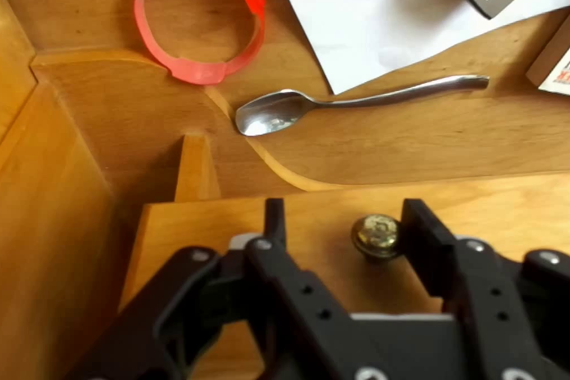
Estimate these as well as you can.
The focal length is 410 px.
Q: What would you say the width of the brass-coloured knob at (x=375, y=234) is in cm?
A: Around 1.8 centimeters
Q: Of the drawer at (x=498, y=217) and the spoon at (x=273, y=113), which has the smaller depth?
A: The drawer
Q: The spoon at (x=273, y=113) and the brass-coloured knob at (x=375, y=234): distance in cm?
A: Around 20.2 centimeters
